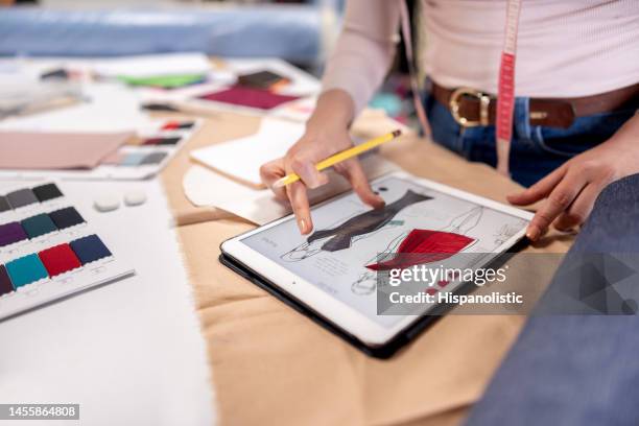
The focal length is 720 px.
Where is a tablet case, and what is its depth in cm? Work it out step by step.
Position in the image: (345, 334)
Opposite edges: (219, 259), (518, 251)
Size in pixels = √((518 − 219)² + (259 − 251)²) = 299 px
Physical size ≈ 23.2 cm
Distance from the camera = focal length × physical size ÷ size in pixels = 720 × 23.2 ÷ 299 = 55.9 cm
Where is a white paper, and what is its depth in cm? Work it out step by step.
Position in the image: (262, 198)
Opposite edges: (189, 198), (396, 169)
Size in pixels = √((396 − 189)² + (198 − 169)²) = 209 px
Physical size ≈ 22.5 cm
Distance from the camera = focal length × physical size ÷ size in pixels = 720 × 22.5 ÷ 209 = 77.5 cm
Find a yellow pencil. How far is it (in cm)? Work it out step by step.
Position in the image: (341, 157)
Opposite edges: (274, 186), (401, 131)
Size in pixels = √((401 − 274)² + (186 − 131)²) = 138 px
Physical size ≈ 14.4 cm
Distance from the camera = focal length × physical size ÷ size in pixels = 720 × 14.4 ÷ 138 = 75.1 cm
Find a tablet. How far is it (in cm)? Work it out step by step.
Position in the image: (369, 250)
Opposite edges: (245, 277), (531, 214)
Size in pixels = √((531 − 245)² + (277 − 214)²) = 293 px
Physical size ≈ 26.3 cm
Distance from the camera = focal length × physical size ÷ size in pixels = 720 × 26.3 ÷ 293 = 64.6 cm
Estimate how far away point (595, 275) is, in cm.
54.3
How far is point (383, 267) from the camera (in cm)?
61.5
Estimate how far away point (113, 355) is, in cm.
55.4
